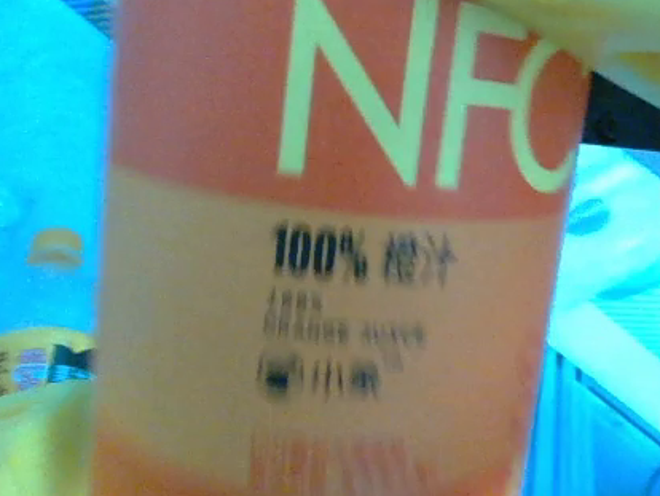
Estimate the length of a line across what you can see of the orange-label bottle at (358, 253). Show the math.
Real size: about 4.8 cm
Edge pixels: (106, 237), (555, 266)
Apparent size = sqrt((555 - 106)^2 + (266 - 237)^2) = 450 px
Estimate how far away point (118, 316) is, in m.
0.065
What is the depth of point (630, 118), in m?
0.124
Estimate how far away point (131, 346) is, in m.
0.064
